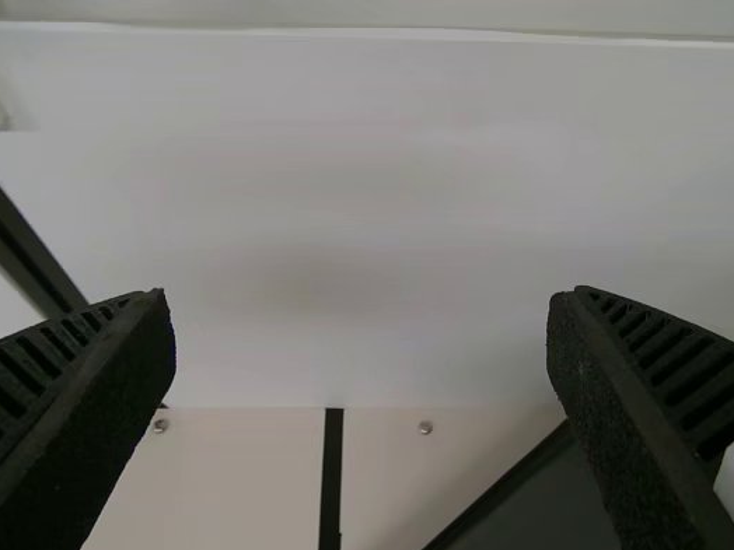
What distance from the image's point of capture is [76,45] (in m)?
0.238

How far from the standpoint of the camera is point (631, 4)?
1.120ft

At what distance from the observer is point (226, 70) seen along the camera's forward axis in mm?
245

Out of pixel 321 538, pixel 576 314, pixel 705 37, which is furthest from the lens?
pixel 321 538

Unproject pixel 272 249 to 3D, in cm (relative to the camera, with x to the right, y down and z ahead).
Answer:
(-5.9, -1.6, 35.1)

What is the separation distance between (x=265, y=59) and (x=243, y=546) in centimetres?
41.3

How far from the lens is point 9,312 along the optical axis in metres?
0.421

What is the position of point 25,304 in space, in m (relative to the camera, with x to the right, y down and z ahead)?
(-0.245, 0.021, 0.409)

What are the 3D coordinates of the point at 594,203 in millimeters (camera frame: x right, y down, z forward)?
(131, -41, 308)

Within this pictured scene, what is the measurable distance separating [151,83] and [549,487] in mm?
426

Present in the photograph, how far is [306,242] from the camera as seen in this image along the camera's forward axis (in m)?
0.345

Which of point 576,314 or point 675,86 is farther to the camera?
point 675,86

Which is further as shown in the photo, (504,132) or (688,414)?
(504,132)

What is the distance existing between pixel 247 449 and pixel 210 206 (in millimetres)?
296

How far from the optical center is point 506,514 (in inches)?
17.69

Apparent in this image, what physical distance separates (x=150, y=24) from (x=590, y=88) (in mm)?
194

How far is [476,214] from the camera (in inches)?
12.59

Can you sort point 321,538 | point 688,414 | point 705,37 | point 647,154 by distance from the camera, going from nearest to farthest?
point 688,414
point 705,37
point 647,154
point 321,538

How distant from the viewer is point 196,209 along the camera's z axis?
32.2cm

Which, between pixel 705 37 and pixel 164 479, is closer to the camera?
pixel 705 37

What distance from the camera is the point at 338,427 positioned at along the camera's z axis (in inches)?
21.35

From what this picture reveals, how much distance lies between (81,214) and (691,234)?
0.368 m

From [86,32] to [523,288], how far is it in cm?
29.5
